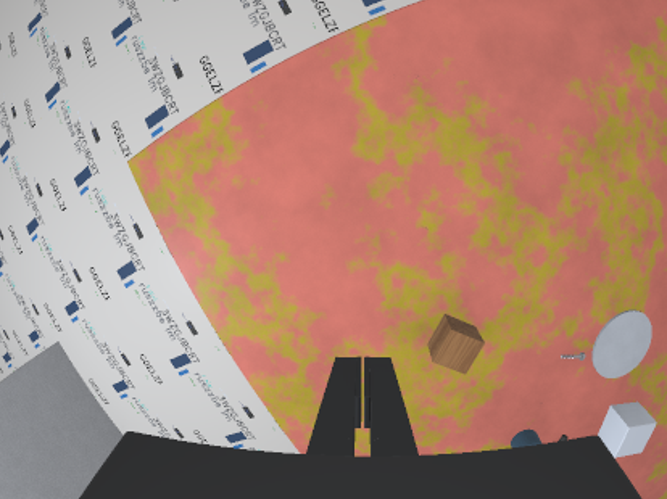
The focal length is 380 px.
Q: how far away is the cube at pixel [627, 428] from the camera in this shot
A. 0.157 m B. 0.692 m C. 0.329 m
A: C
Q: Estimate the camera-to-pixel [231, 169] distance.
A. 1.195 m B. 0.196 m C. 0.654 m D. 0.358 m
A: D
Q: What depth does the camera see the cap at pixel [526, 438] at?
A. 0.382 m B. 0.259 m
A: A
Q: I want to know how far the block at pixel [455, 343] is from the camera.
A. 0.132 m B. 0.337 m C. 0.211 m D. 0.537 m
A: B
